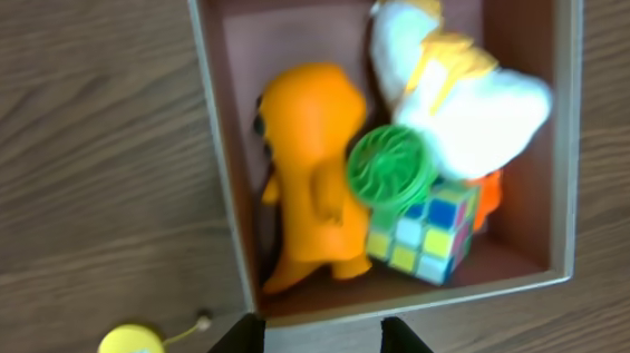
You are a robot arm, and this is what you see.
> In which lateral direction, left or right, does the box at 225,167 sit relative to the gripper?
Left
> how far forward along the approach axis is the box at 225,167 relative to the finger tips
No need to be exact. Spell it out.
One hundred one millimetres
